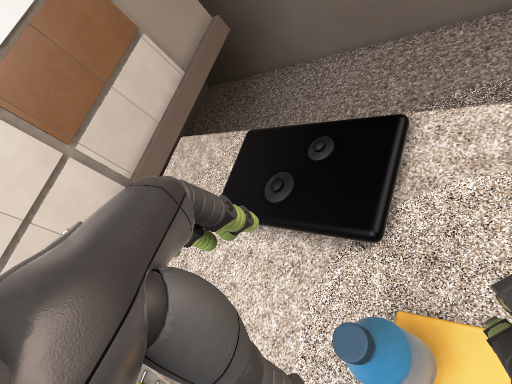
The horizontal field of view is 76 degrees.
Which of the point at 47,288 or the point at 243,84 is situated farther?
the point at 243,84

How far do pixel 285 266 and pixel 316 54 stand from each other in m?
1.849

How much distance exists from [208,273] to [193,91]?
814 mm

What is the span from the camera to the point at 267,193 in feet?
2.215

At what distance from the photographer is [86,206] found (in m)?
1.035

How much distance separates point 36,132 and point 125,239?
3.430 ft

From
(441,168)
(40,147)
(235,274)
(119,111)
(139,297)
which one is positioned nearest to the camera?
(139,297)

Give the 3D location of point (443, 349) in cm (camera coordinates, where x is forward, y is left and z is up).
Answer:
(41.2, -23.7, -19.9)

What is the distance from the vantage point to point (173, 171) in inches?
40.46

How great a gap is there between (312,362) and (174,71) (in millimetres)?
1112

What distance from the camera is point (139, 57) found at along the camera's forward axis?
1.141 metres

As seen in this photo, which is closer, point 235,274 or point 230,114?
point 235,274

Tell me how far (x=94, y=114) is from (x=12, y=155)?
0.263 metres

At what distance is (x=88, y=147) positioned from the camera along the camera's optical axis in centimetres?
103.0

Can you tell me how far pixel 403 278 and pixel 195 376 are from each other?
463 millimetres

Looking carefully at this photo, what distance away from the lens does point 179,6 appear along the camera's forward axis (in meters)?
1.265

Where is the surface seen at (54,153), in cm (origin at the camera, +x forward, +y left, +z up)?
(96.1, 59.5, 11.4)

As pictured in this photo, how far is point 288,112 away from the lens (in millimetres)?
2071

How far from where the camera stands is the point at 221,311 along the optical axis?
102 millimetres

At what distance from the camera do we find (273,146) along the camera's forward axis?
74.6cm

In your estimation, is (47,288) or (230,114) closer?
(47,288)

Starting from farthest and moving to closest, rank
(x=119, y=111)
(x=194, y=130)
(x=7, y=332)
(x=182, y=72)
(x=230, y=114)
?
(x=194, y=130) → (x=230, y=114) → (x=182, y=72) → (x=119, y=111) → (x=7, y=332)

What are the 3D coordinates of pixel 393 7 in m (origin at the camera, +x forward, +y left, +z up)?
(1.653, -0.698, 0.937)
